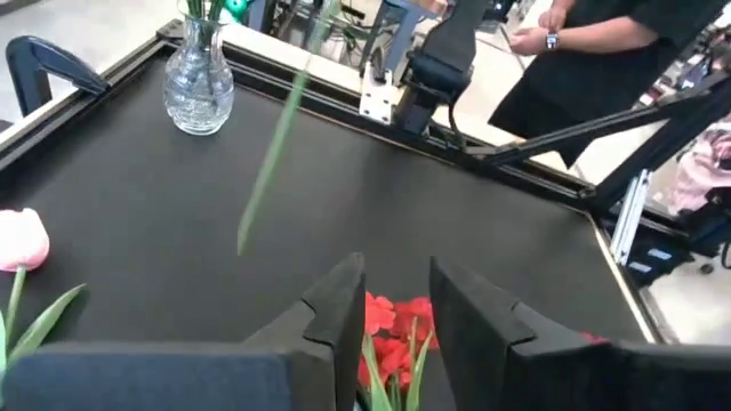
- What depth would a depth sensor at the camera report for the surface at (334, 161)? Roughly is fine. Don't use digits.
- forty-eight centimetres
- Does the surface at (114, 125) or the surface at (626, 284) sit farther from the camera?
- the surface at (626, 284)
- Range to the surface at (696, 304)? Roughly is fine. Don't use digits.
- two hundred twenty-two centimetres
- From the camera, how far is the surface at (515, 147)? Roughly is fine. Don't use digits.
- fifty-seven centimetres
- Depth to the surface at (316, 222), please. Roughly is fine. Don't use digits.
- forty centimetres
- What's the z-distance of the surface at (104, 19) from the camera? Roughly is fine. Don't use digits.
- one hundred ninety-five centimetres
